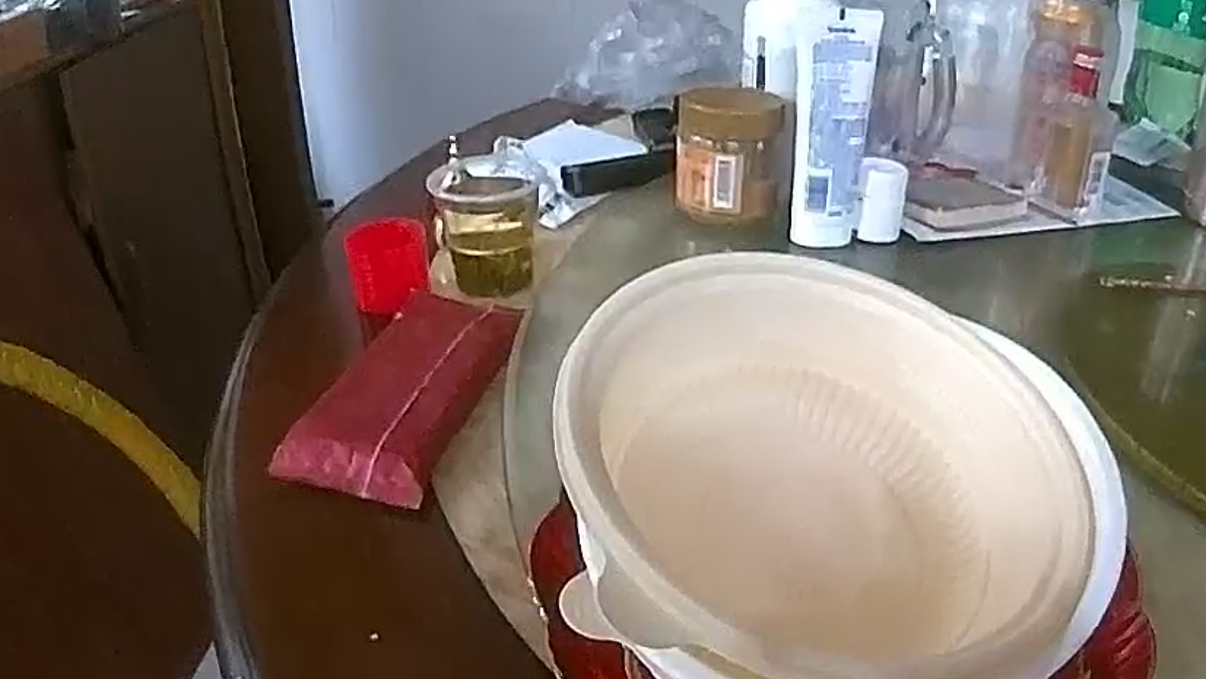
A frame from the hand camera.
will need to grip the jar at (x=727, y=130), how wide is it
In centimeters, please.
6.8
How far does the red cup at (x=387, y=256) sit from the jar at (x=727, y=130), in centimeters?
22.4
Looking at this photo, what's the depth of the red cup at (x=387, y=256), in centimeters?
52.6
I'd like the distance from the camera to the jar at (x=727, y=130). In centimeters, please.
52.9
